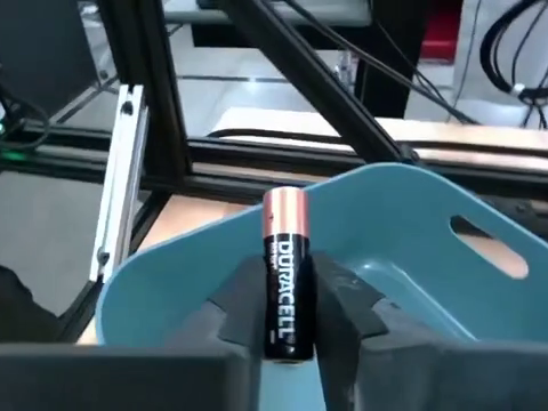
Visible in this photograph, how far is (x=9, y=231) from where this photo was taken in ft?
4.49

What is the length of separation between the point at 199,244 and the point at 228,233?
0.02m

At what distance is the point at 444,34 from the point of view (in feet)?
5.04

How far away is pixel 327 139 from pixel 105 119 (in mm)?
1978

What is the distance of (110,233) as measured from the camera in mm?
273

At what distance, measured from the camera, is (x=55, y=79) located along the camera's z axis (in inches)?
76.95

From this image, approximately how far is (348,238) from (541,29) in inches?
39.83

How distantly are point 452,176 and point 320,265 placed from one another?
270 mm

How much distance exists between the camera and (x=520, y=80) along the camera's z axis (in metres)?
1.02

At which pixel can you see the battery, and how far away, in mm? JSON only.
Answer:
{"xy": [284, 280], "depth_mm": 91}

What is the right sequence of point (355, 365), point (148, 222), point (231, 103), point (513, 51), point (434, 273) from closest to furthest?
point (355, 365) → point (434, 273) → point (148, 222) → point (513, 51) → point (231, 103)

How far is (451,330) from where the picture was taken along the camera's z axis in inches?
9.05

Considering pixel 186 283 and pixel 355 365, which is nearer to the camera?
pixel 355 365

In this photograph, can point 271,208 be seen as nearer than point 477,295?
Yes

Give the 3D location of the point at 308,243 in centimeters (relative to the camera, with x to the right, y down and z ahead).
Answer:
(0.9, 1.0, 10.1)

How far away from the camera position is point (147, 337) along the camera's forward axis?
0.19 metres

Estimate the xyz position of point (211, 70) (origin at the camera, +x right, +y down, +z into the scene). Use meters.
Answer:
(-0.392, -0.845, 2.291)

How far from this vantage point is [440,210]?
22.8cm
